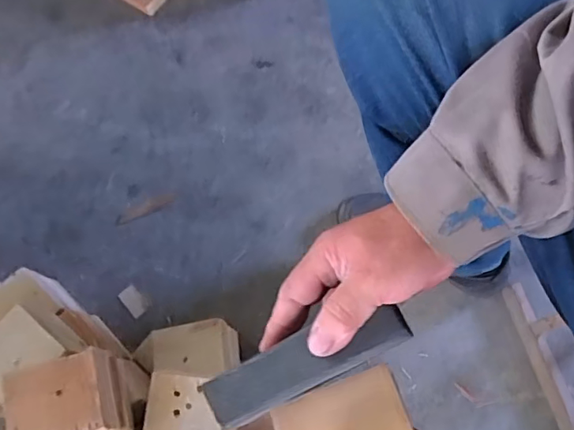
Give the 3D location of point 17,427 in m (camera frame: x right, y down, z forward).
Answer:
(-0.266, 0.221, 0.586)

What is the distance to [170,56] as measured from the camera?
39.40 inches

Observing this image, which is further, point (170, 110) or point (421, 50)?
point (170, 110)

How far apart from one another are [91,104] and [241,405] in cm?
75.4

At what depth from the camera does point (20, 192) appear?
0.955 m

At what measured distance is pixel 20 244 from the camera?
3.020ft

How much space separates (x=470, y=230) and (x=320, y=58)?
666 millimetres

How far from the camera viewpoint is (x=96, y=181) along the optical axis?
0.936m

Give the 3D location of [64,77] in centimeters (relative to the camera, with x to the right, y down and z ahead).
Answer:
(-35.6, -22.2, 102.5)

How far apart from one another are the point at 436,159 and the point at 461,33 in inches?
4.15

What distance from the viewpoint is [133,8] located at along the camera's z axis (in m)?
1.028

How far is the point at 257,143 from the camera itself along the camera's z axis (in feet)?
2.999

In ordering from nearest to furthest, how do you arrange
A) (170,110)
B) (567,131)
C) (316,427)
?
(567,131)
(316,427)
(170,110)

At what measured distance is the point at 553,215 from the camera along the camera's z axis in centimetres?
32.3

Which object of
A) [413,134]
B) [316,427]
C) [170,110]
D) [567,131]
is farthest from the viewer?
[170,110]

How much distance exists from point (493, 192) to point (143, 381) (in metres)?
0.639

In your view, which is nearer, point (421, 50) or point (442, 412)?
point (421, 50)

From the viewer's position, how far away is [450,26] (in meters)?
0.384

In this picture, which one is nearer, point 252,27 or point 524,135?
point 524,135

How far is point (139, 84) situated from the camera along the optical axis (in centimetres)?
98.9

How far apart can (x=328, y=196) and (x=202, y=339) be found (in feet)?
0.995

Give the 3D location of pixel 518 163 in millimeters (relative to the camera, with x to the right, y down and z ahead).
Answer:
(148, -33, 319)

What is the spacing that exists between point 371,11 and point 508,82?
0.129 meters
